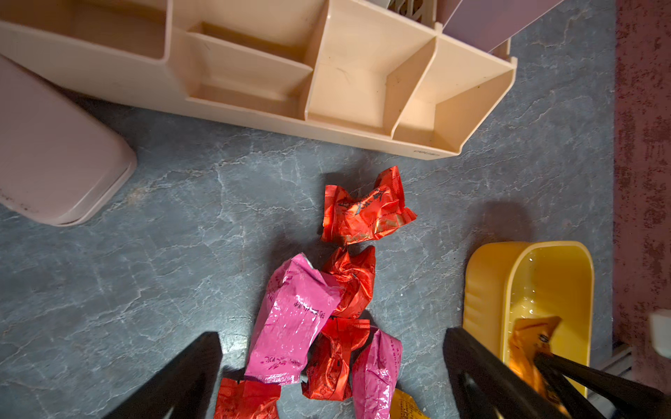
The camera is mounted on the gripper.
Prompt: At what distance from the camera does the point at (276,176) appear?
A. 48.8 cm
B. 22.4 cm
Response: B

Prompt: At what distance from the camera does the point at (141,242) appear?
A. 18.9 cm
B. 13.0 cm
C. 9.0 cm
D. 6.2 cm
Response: A

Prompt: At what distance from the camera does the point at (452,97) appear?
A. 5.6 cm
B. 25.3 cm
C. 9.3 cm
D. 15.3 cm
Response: B

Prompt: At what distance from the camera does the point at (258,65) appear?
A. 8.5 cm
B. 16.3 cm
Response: B

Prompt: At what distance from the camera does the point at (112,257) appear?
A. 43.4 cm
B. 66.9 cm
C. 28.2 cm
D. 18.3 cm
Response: D

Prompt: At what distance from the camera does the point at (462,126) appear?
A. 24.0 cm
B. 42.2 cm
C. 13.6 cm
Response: A

